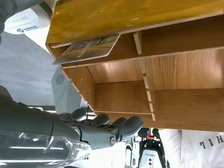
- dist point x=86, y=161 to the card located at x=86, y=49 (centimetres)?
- 557.8 centimeters
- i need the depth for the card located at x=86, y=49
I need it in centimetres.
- 13.6 centimeters
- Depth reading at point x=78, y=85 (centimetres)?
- 22.5 centimeters
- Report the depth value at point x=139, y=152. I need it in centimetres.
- 198.0 centimeters
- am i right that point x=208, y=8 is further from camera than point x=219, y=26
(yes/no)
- no
